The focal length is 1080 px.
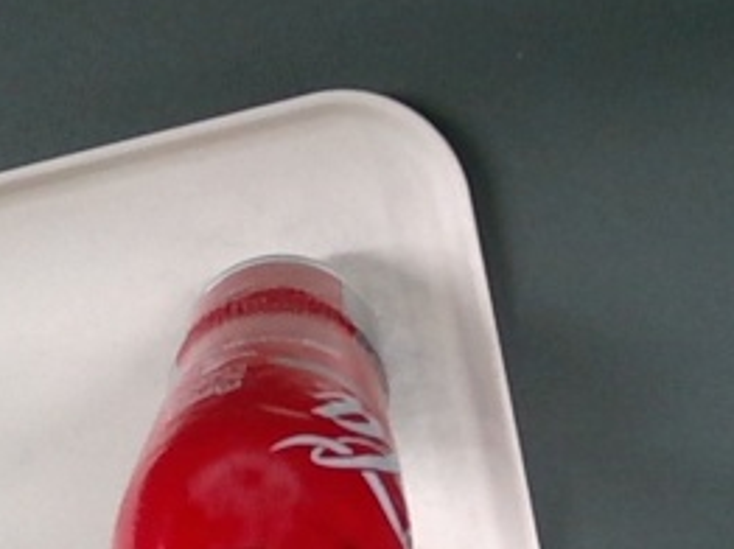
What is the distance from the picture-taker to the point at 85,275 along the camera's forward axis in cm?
30.9

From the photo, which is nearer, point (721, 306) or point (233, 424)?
point (233, 424)

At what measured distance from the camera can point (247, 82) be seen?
30.3 cm

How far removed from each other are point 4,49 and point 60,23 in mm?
17

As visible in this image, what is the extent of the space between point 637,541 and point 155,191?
17.1 centimetres

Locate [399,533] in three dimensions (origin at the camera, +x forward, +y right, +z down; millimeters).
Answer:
(165, 5, 40)

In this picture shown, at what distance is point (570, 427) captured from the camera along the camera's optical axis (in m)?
0.31

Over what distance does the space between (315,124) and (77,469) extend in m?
0.12

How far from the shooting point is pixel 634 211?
0.30 metres

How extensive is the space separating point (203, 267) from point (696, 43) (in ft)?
0.48

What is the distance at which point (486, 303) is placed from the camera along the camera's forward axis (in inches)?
11.98

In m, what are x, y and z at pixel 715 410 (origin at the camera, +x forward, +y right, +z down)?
(0.308, 0.098, 0.039)

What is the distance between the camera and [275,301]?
0.24m

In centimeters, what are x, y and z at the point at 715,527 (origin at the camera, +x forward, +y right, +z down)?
(31.1, 10.1, 7.4)

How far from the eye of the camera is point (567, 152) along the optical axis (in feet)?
0.99

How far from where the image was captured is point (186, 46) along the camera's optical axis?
0.30 meters

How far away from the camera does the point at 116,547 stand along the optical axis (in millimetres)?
161

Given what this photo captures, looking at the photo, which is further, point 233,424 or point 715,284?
point 715,284

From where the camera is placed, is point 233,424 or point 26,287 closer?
point 233,424

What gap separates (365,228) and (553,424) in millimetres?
77

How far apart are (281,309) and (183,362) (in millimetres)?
26
